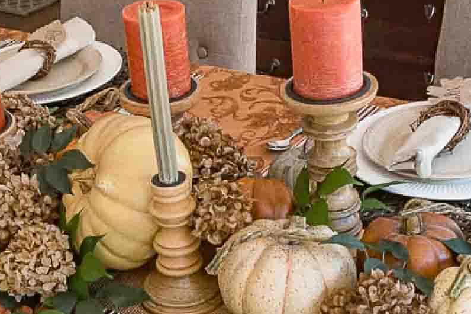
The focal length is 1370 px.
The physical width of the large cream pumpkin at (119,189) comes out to 15 cm.
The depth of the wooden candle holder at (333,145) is 137 cm.
